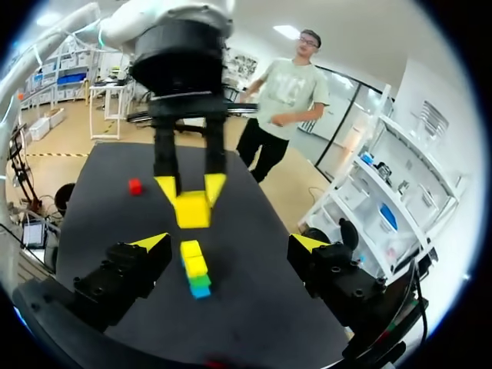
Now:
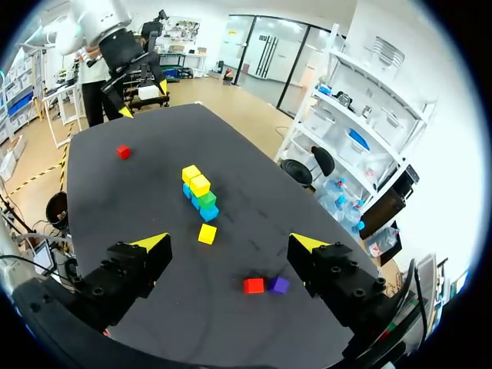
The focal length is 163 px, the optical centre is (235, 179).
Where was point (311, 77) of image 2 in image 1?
[355, 139]
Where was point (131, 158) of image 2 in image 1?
[140, 197]
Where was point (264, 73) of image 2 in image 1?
[310, 127]
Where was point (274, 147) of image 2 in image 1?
[302, 209]
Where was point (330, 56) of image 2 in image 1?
[378, 121]
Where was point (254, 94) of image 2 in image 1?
[295, 147]
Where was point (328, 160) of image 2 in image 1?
[353, 236]
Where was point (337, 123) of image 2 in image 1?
[372, 196]
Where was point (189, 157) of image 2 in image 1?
hidden
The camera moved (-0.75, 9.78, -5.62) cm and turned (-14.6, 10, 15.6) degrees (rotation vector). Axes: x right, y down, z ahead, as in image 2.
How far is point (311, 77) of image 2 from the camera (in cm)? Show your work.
Match in image 1: (355, 139)
Lens distortion: too large to triangulate
Depth ≈ 245.1 cm
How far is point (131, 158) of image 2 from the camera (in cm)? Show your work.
Match in image 1: (140, 197)
Lens distortion: too large to triangulate
Depth ≈ 42.5 cm
